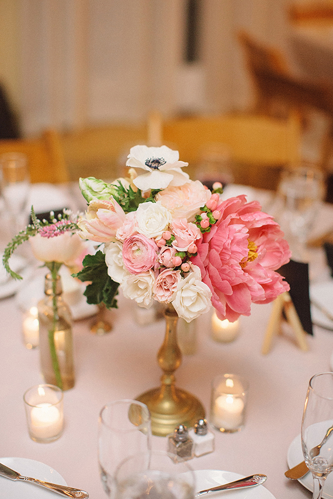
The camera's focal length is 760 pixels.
What's the wine glass at (299, 206)'s width?
6.5 cm.
teleop here, will the glass votive holder at (228, 402) fit between the pads at 1.8 cm open?
No.
Let's figure out how wide the glass bud vase with pink flower at (55, 334) is.
4.1 cm.
How long would the place card holder at (292, 307) be if I held it up to a ruler?
13.0 cm.
I'd like the real length of the glass votive holder at (228, 402), please.
7.0 cm.
longest dimension the gold metal stand at (168, 394)
15.4 cm.
